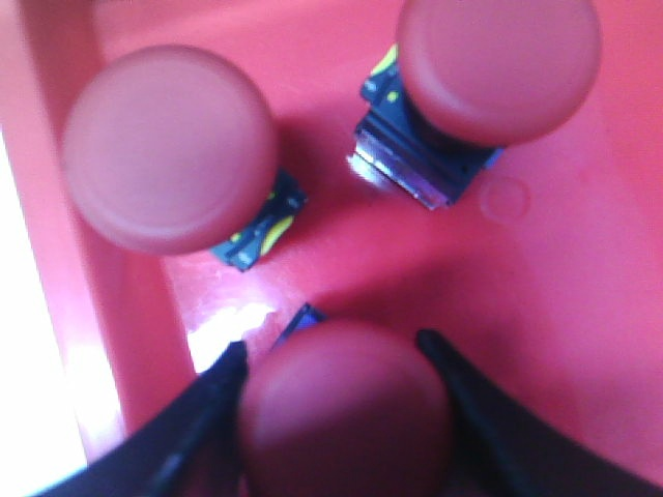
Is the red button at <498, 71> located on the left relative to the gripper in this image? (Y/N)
N

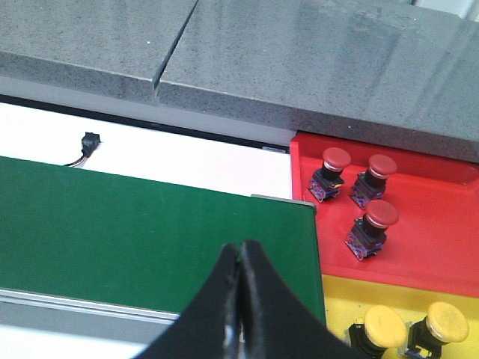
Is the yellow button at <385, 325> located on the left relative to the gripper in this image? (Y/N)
N

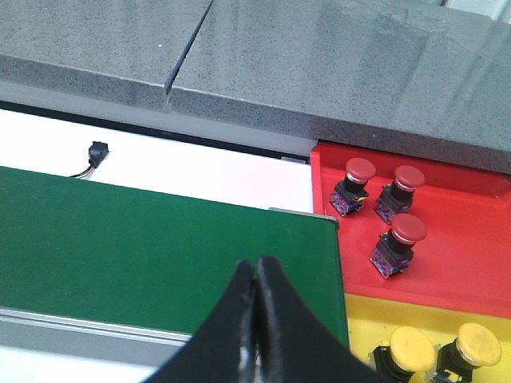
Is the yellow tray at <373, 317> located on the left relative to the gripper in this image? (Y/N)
N

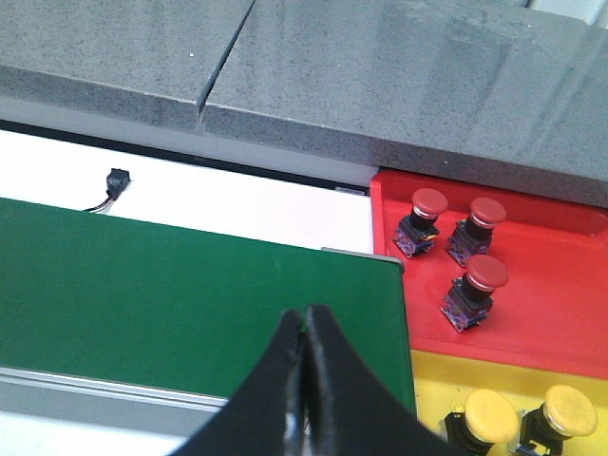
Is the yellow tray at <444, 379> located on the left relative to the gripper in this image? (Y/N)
N

